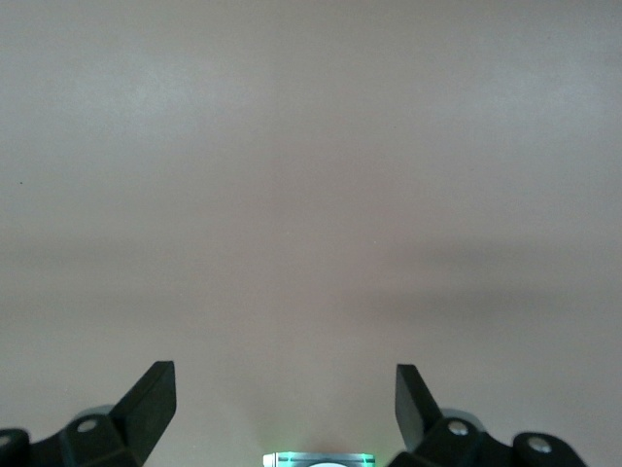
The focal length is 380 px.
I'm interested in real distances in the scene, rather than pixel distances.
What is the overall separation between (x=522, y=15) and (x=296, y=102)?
1.083 feet

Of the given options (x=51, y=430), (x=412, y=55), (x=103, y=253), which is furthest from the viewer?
(x=51, y=430)

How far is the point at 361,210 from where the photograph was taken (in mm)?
567

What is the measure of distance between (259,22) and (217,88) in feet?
0.35

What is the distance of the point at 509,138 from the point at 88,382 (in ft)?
2.55

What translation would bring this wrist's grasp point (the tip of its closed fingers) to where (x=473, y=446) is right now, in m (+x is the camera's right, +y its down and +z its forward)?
(0.053, -0.004, -0.066)

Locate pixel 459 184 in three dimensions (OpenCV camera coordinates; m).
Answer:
(0.216, -0.075, 0.557)

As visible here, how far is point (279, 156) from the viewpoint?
0.55m

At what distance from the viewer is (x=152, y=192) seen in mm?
566

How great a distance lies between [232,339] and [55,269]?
0.989 feet

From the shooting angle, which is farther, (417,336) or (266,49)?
(417,336)

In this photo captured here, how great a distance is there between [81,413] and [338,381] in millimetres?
450

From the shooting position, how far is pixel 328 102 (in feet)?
1.76

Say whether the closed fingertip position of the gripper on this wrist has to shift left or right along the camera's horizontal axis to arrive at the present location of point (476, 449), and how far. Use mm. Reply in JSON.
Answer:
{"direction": "right", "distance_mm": 54}

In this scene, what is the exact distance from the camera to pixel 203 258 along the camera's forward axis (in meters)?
0.59

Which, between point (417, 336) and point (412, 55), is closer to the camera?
point (412, 55)

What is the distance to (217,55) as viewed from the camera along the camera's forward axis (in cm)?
52.7

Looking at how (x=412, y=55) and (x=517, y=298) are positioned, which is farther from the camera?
(x=517, y=298)

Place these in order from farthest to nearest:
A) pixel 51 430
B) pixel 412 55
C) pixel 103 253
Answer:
1. pixel 51 430
2. pixel 103 253
3. pixel 412 55

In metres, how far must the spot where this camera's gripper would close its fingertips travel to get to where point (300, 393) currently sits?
0.51

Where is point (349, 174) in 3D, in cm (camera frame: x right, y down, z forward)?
(5.3, -8.9, 55.7)

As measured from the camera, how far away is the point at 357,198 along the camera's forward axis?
564mm

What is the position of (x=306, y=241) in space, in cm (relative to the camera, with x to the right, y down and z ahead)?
(-1.0, 1.0, 57.8)

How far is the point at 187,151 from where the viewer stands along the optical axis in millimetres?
554

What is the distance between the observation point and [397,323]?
0.60 m

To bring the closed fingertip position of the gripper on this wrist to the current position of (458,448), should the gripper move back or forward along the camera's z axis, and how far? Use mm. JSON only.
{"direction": "back", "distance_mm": 67}

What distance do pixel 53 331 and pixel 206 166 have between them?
37.8 cm
